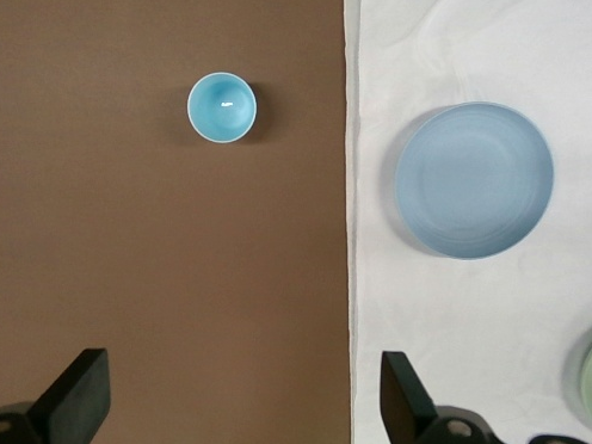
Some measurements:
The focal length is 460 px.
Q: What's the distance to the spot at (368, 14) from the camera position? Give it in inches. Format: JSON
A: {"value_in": 21.8}
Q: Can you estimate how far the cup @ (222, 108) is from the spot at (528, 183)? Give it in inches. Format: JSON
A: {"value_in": 15.6}
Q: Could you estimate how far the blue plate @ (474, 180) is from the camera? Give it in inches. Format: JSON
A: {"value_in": 23.4}
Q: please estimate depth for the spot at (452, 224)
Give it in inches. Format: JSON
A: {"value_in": 23.8}
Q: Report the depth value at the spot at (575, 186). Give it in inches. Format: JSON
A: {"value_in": 23.8}
